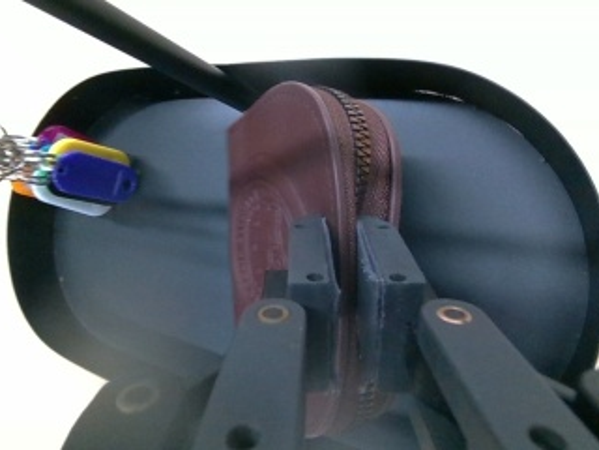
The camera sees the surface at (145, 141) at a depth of 23.9 centimeters.
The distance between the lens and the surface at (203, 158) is 21.8 centimeters.
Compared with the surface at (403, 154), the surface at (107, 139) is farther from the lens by 8.7 centimeters.
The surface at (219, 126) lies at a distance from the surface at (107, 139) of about 8.8 centimeters.
